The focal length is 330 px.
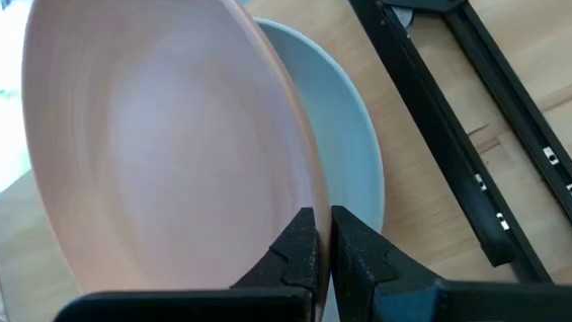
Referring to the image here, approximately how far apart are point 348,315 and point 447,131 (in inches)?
3.95

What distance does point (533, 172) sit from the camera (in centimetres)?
27.5

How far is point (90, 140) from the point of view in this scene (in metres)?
0.180

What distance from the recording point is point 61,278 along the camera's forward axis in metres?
0.284

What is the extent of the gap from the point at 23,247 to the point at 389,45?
1.171ft

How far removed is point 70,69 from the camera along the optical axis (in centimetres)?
16.9

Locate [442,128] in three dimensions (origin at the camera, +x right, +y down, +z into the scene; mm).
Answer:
(70, -15, 144)

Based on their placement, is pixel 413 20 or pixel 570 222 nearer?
pixel 570 222

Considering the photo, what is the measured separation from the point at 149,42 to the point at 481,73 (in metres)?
0.276

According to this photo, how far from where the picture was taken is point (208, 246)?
154 mm

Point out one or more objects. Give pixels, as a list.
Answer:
- pale green plate (351, 135)

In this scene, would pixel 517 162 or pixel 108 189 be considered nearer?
pixel 108 189

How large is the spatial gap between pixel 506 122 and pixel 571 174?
64 millimetres

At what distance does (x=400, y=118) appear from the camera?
7.14 inches

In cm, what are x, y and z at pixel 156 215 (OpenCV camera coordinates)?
(-6.6, 2.8, 16.9)

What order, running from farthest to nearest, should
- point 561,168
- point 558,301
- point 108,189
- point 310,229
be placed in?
point 561,168
point 108,189
point 310,229
point 558,301

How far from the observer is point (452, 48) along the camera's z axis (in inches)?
11.98

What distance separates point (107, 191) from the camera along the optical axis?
18.2 cm
